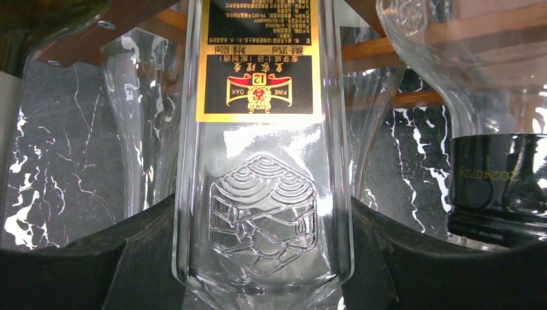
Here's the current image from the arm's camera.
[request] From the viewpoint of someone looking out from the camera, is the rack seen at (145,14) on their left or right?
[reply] left
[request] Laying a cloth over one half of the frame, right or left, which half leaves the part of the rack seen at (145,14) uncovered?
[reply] right
